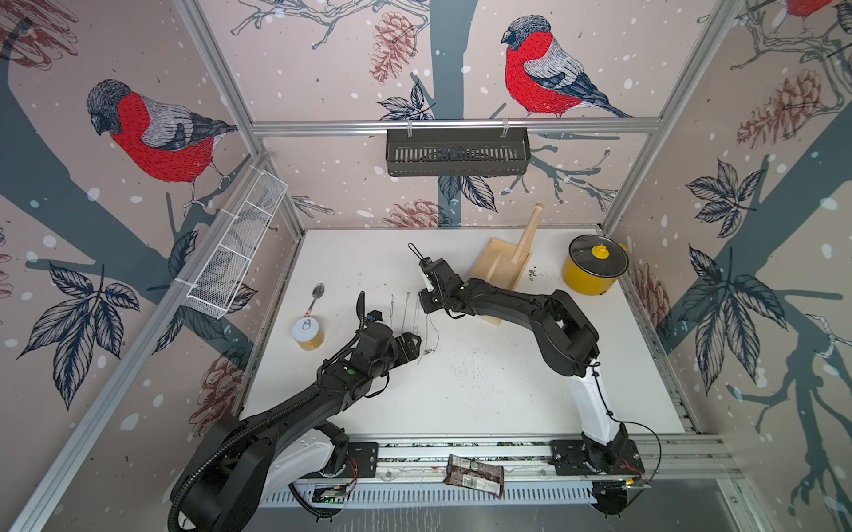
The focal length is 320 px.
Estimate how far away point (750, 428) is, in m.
0.687
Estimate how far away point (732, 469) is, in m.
0.741
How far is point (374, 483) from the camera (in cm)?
72.5
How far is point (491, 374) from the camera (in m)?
0.880
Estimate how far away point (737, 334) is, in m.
0.702
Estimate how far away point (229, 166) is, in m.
0.907
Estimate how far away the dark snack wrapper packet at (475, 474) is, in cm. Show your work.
True size ≈ 13.2 cm
Endpoints: (446, 467), (504, 482)
Size in pixels = √((504 − 446)² + (482 − 467)²) = 60 px
Distance from the camera = focal length × true size ÷ size in pixels = 320 × 13.2 ÷ 60 = 70.4 cm
